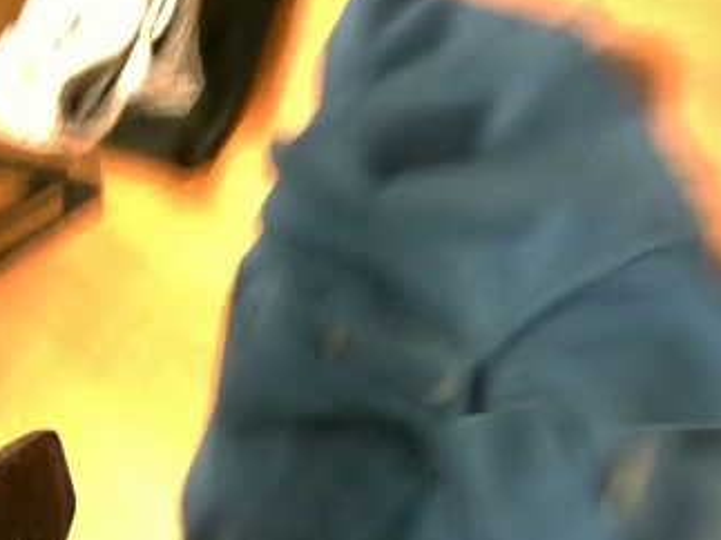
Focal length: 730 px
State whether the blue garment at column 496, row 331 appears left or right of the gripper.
Right.
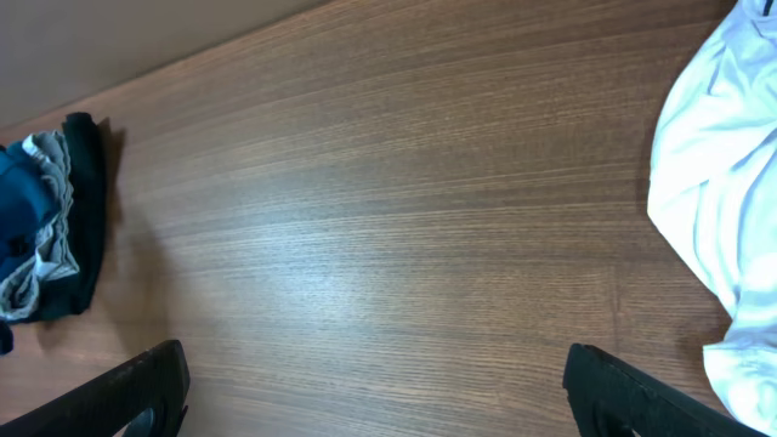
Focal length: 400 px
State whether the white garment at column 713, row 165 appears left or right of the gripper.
Right.
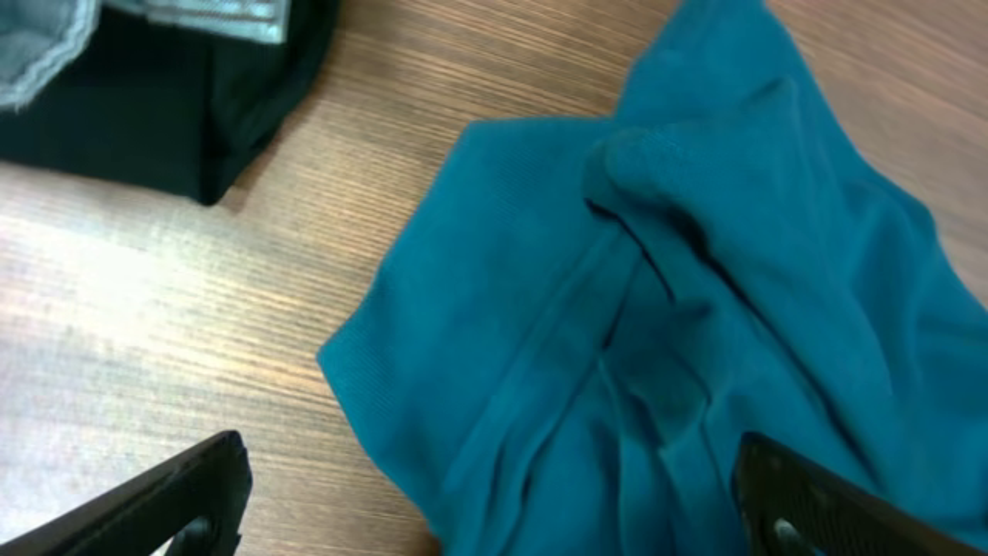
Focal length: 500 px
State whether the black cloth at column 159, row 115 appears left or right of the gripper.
Left.
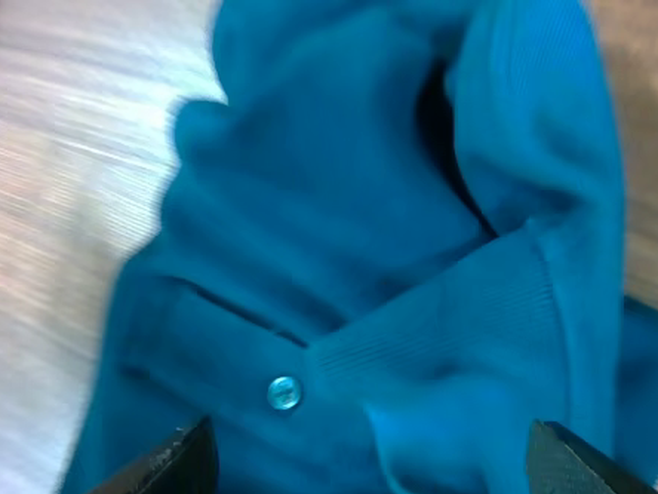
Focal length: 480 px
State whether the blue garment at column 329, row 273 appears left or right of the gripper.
Left.
